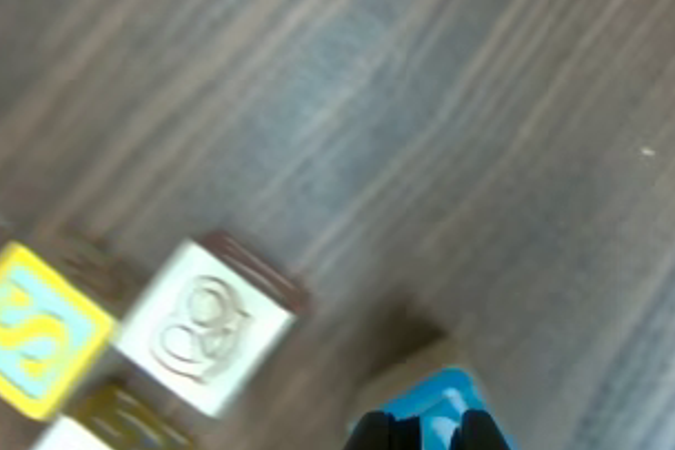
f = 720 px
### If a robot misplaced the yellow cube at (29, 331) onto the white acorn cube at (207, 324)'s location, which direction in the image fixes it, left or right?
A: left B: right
A

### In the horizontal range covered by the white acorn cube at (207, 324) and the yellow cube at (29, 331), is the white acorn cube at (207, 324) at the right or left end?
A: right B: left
A

